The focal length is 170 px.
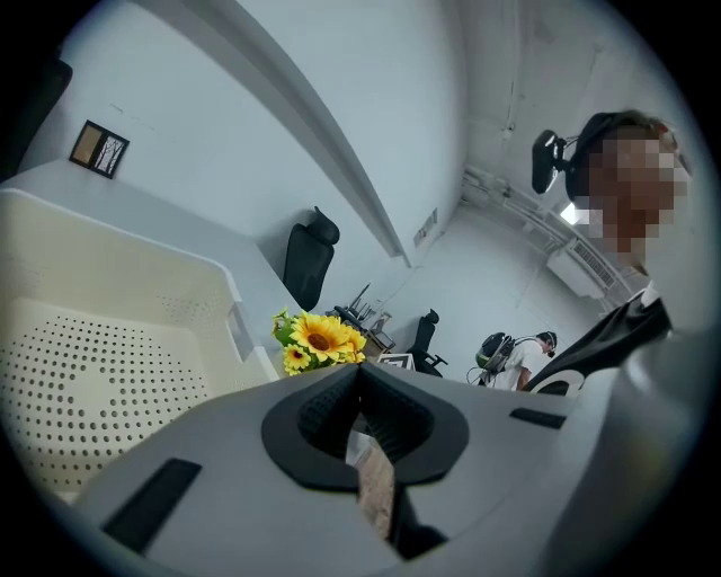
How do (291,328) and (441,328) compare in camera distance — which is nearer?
(291,328)

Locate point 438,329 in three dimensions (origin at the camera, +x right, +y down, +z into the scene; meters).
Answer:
(1.220, 0.699, 2.371)

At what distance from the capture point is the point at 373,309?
2651mm

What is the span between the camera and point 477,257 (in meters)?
2.350

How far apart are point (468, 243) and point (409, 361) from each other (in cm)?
288.5

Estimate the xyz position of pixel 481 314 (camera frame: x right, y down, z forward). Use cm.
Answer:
(182.9, 46.9, 216.8)

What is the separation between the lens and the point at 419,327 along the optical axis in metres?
2.216

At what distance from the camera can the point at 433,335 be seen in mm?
2381

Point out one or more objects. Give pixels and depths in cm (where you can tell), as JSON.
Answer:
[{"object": "flowers", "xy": [320, 336], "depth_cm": 24.9}, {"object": "basket", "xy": [114, 282]}]

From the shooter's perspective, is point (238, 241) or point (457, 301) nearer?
point (238, 241)

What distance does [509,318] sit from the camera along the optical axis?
6.521 ft

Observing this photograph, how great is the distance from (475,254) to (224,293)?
303.1cm

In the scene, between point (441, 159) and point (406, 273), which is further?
point (406, 273)

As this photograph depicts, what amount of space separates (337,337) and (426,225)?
2200 mm

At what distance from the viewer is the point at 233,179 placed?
23.13 inches

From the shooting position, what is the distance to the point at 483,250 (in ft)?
7.613

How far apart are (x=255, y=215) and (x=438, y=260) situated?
2.597 m

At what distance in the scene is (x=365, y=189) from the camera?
45.07 inches
